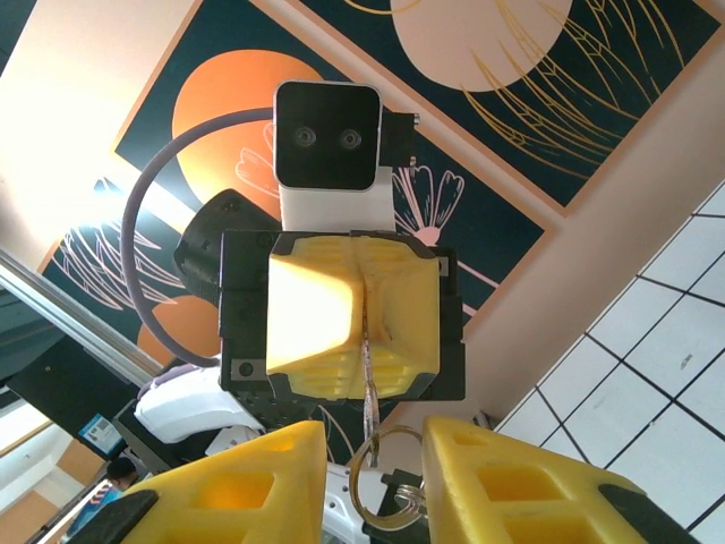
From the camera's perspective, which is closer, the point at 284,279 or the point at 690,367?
the point at 284,279

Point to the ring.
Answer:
(382,491)

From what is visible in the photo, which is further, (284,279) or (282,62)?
(282,62)

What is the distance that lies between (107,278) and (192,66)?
374 mm

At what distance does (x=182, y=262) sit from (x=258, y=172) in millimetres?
455

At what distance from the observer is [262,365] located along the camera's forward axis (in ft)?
0.609

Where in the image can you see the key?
(370, 391)

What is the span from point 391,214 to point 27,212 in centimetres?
81.0

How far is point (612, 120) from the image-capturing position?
63.2cm

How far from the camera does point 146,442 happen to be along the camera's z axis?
0.425 meters

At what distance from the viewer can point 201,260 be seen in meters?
0.258

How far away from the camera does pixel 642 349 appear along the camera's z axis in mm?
487

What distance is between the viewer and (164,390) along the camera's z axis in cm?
40.6

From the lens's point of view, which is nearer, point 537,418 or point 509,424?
point 537,418

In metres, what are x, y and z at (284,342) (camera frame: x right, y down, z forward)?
(-0.021, 0.018, 0.122)

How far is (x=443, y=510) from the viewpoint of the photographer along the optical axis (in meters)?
0.071

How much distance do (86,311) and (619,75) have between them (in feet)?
3.027

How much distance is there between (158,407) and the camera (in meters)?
0.407

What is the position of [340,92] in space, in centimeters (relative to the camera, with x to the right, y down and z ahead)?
(-0.8, -7.2, 17.5)
